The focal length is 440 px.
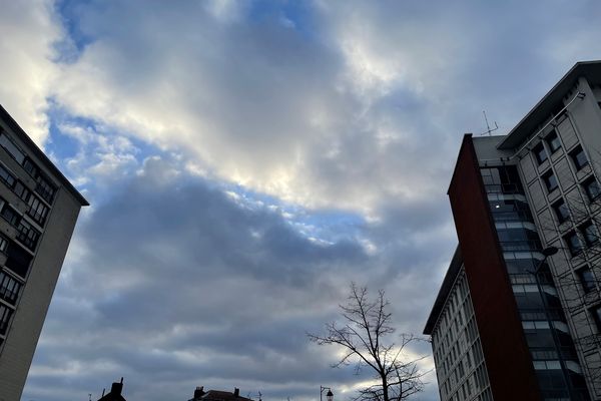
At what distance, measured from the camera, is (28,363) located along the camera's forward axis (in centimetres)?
4728

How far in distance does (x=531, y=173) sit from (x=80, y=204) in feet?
182

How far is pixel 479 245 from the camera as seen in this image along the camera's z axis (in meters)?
45.1

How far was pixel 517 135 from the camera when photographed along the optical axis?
149 ft

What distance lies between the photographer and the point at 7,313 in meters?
44.7

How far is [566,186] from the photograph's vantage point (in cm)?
3806

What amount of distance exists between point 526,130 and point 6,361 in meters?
57.0

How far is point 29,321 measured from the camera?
4766 centimetres

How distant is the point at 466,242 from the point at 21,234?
4852cm

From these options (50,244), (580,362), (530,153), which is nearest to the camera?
(580,362)

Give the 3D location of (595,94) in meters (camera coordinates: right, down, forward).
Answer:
(25.29, -9.06, 37.78)

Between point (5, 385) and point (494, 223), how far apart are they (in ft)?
166

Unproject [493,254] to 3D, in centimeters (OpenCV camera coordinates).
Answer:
(1811, 503, 4141)

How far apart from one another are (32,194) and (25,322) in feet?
46.0

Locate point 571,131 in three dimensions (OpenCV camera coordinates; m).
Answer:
(23.49, -5.95, 38.22)

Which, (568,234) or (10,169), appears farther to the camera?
(10,169)

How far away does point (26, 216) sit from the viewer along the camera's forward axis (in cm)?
4844

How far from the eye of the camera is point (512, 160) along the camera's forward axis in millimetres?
46500

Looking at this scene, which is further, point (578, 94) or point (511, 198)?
point (511, 198)

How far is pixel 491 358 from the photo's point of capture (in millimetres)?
44188

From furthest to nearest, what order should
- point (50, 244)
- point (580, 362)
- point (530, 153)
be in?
point (50, 244) > point (530, 153) > point (580, 362)

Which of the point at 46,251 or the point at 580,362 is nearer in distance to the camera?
the point at 580,362

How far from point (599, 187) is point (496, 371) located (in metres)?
20.1
